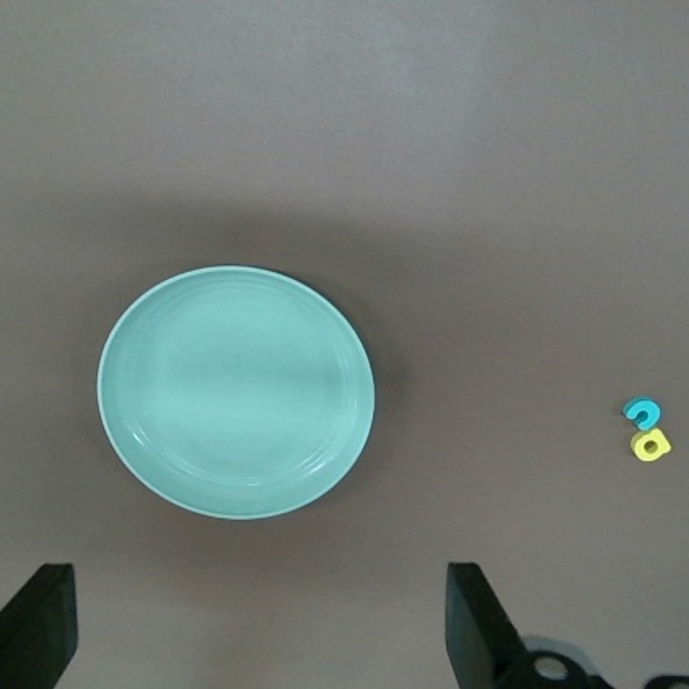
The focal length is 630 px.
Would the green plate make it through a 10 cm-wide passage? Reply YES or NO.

NO

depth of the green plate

46.9 cm

